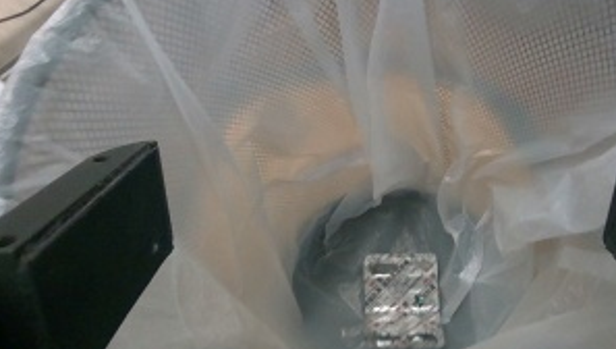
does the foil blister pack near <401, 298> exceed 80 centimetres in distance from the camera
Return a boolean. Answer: false
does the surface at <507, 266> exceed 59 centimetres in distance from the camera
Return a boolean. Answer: false
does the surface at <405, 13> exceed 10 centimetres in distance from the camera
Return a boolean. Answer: true
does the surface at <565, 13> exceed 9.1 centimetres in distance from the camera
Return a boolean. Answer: true
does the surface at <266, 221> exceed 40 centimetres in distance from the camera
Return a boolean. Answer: false
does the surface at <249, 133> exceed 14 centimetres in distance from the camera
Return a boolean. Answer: true
